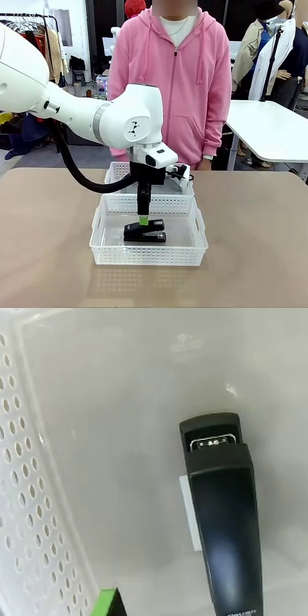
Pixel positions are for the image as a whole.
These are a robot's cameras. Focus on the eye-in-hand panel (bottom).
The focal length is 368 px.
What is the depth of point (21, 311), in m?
0.17
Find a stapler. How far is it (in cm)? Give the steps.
Position in the image: (225, 538)
Edges: (197, 524), (257, 512)
Size in the image = sqrt((257 - 197)^2 + (524 - 512)^2) = 61 px
Real size ≈ 2.7 cm
Depth = focal length * real size / size in the image = 368 * 2.7 / 61 = 16.3 cm
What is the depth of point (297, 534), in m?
0.22
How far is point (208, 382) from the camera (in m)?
0.19
